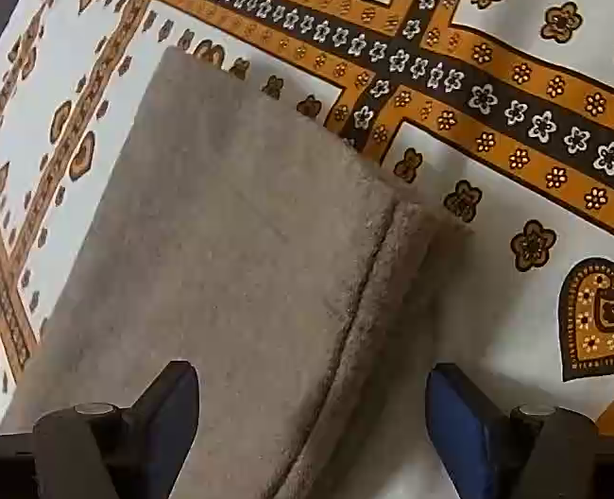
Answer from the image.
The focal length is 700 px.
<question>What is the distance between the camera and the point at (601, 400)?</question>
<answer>approx. 135 mm</answer>
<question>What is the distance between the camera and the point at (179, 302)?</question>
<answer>approx. 234 mm</answer>
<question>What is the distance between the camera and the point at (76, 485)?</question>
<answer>approx. 76 mm</answer>
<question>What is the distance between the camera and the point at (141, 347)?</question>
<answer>approx. 244 mm</answer>
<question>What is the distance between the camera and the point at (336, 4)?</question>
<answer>approx. 228 mm</answer>
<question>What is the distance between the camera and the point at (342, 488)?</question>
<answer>approx. 176 mm</answer>
